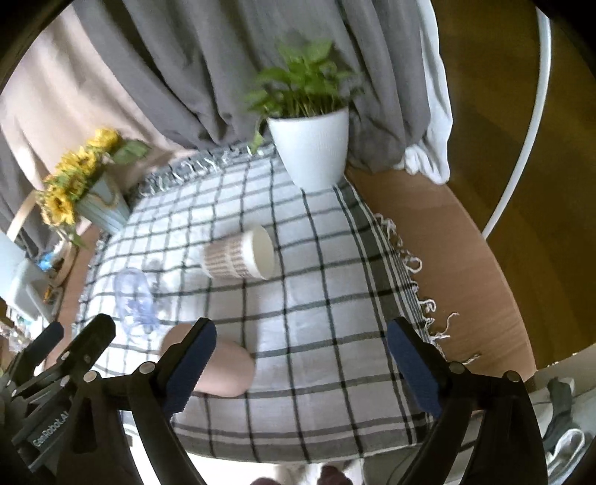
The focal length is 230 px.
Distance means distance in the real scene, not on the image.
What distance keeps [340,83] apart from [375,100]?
0.072 meters

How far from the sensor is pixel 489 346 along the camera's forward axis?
21.5cm

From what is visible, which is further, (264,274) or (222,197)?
(222,197)

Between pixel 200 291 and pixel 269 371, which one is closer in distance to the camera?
pixel 269 371

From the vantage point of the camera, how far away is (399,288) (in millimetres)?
286

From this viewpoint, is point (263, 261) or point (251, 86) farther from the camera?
point (251, 86)

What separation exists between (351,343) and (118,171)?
0.671 m

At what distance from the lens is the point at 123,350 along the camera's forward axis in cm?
28.8

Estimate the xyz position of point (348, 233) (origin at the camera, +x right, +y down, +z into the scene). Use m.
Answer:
(0.073, -0.036, 0.352)

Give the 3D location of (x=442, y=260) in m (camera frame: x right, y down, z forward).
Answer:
(0.215, 0.006, 0.303)

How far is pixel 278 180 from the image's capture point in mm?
461

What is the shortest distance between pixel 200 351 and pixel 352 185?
1.283ft

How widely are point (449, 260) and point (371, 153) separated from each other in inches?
10.12

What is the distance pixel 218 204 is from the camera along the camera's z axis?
0.450 m

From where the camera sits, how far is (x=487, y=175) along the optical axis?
263mm

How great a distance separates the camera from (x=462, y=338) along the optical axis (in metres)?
0.232

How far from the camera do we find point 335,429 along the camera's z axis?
0.658 ft

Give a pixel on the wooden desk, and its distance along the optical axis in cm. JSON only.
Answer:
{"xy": [447, 239], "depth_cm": 32.2}
